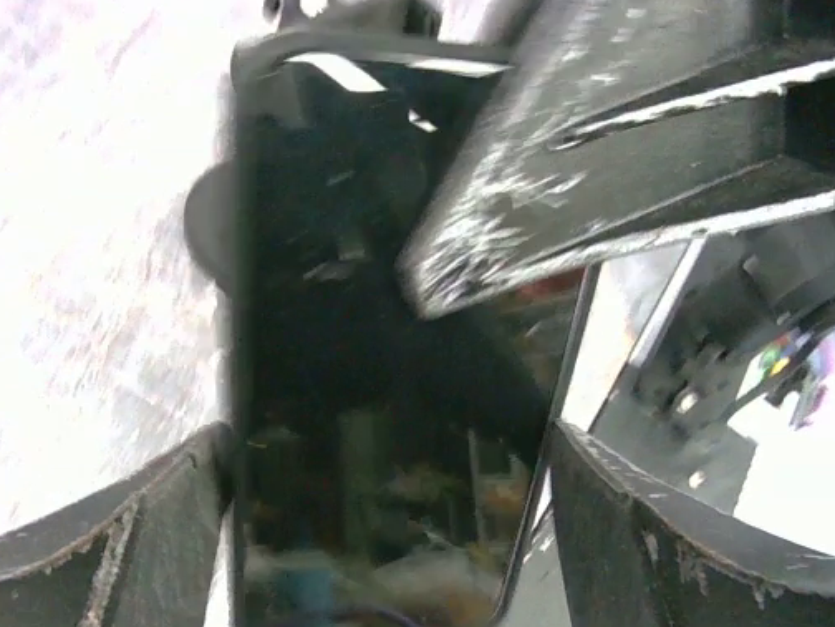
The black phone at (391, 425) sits 1.3 centimeters from the gripper's fingertips.
